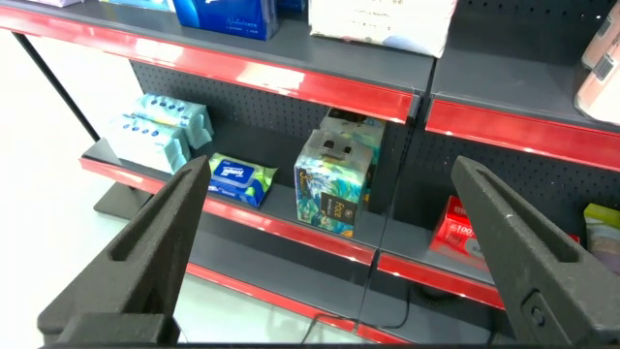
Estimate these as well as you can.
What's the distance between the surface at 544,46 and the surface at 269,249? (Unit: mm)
896 millimetres.
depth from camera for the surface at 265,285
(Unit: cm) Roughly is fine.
101 centimetres.
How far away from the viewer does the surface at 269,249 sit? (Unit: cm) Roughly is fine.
108 centimetres.
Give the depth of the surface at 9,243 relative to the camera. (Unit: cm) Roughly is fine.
127 centimetres.
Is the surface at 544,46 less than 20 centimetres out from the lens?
No.
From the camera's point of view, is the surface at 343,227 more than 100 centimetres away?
No.
